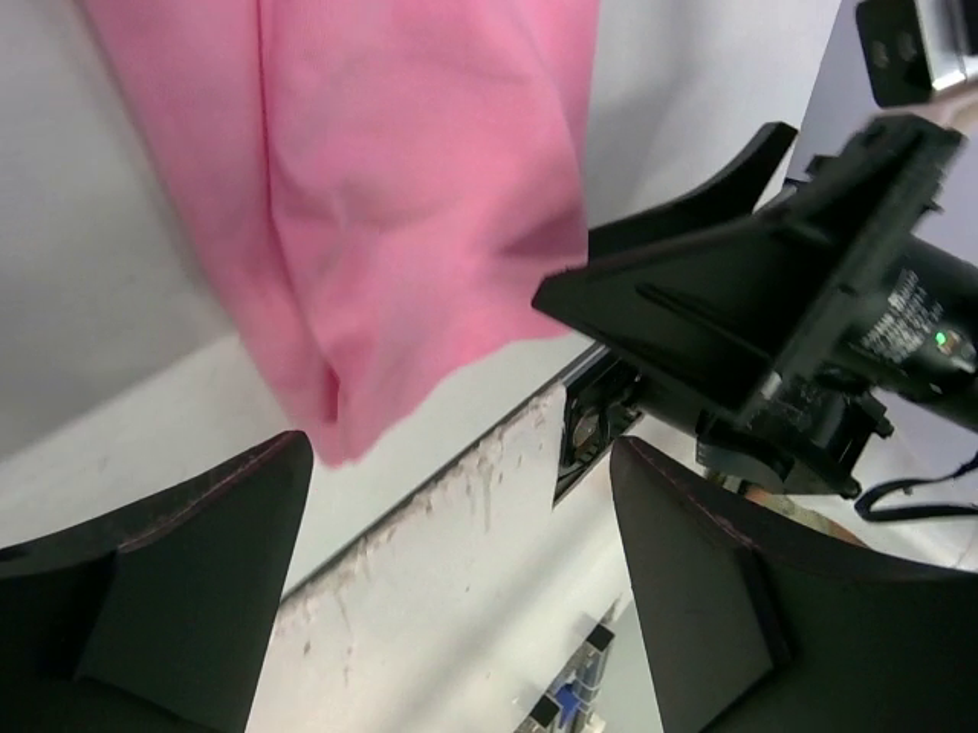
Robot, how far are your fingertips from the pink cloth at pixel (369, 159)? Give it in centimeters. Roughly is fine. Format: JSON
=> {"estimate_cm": 9}
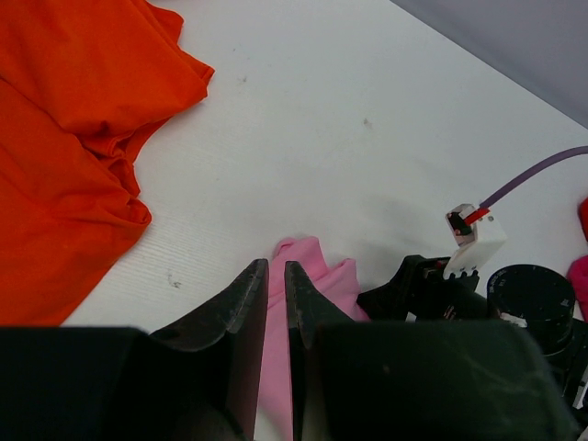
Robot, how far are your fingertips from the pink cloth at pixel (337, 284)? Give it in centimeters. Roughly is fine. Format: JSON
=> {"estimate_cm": 30}
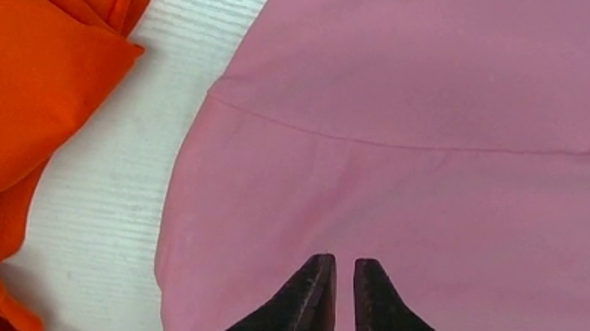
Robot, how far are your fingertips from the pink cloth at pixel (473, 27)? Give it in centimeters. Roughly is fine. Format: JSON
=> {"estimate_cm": 17}
